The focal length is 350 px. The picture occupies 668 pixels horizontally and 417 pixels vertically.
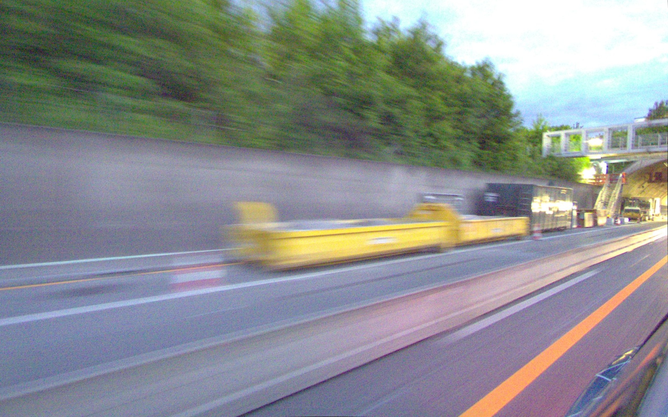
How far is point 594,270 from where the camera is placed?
7.99m

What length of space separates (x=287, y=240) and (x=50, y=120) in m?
7.10

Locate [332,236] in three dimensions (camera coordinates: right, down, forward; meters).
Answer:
(0.07, 0.68, 7.67)

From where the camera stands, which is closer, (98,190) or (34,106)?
(98,190)

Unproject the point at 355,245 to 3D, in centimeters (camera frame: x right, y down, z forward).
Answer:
(60, 93, 811)

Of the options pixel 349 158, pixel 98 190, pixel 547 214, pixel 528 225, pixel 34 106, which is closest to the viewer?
pixel 98 190

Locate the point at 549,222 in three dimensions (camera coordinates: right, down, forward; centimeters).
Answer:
(1202, 97, 1886)

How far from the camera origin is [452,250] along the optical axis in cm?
1118

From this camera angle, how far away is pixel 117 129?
961 centimetres

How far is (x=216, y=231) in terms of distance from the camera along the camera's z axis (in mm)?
9848

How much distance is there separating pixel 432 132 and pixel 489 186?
15.6 feet

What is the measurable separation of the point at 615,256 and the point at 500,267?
4.88 m

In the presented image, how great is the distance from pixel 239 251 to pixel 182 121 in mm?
6793

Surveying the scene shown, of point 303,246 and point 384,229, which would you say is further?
point 384,229

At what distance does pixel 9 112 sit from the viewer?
9.17 metres

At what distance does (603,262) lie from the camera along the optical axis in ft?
30.2

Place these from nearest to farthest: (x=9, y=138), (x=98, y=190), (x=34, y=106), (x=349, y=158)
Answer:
(x=9, y=138) < (x=98, y=190) < (x=34, y=106) < (x=349, y=158)

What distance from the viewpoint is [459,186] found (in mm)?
18876

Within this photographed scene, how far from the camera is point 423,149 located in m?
20.7

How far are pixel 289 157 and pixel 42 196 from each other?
21.2 feet

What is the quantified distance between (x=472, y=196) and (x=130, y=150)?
17427 millimetres

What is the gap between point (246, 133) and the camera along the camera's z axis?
40.9 ft
